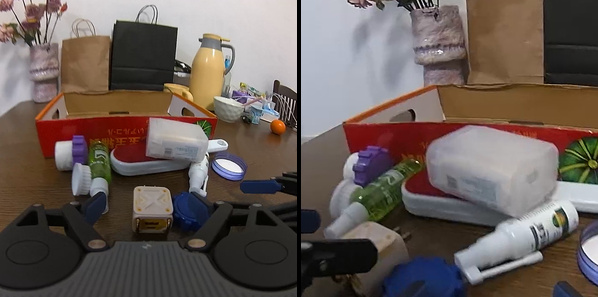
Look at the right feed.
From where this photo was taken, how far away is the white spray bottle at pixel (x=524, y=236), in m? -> The z-distance from the camera to the white spray bottle at pixel (x=524, y=236) is 0.199 m.
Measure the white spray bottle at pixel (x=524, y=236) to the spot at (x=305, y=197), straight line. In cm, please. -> In the real scene, the white spray bottle at pixel (x=524, y=236) and the spot at (x=305, y=197) are separated by 29.0 cm, point to point.
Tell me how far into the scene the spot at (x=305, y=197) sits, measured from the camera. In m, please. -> The distance from the camera to the spot at (x=305, y=197) is 0.369 m.
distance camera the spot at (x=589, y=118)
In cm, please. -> Relative to the camera, the spot at (x=589, y=118) sits at a depth of 44.1 cm.
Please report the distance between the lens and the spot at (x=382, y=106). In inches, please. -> The depth of the spot at (x=382, y=106) is 17.3 in.
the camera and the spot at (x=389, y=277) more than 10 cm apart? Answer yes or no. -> Yes.
